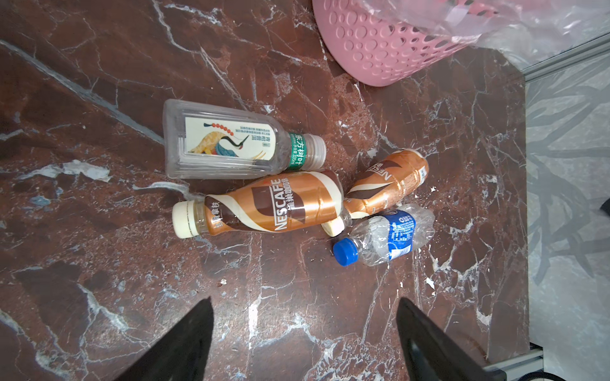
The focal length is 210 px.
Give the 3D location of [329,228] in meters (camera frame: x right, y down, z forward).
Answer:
(0.031, 0.045, 0.268)

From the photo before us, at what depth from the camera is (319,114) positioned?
300 mm

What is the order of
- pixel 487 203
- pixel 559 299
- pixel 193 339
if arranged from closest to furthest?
pixel 193 339 < pixel 487 203 < pixel 559 299

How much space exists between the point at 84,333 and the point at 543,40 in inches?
17.35

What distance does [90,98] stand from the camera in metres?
0.19

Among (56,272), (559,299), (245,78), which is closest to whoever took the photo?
(56,272)

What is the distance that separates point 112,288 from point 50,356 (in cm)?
5.6

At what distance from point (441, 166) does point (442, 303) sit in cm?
23.9

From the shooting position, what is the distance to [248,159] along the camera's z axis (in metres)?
0.19

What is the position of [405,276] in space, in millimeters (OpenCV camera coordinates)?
(165, 133, 355)

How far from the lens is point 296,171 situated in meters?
0.26

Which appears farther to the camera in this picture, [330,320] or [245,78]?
[330,320]

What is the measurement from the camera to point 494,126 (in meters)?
0.53

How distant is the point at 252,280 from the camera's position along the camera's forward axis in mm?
246

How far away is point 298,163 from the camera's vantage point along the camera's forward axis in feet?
0.79

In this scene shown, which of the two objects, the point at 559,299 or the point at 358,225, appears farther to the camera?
the point at 559,299

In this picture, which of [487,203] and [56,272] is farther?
[487,203]

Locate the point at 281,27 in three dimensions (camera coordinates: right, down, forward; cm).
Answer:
(-3.1, -20.1, 28.2)

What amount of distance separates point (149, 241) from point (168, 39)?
0.19 metres

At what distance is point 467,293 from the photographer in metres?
0.43

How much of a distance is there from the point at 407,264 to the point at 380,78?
0.28m

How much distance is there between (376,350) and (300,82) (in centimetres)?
37.5

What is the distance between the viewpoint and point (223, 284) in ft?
0.76
